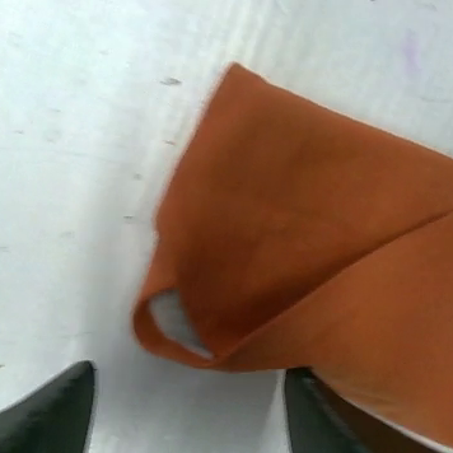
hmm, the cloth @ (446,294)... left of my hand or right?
right

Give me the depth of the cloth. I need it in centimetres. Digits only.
15.4

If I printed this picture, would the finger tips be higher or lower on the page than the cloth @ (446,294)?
lower

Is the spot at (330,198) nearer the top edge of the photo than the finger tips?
yes

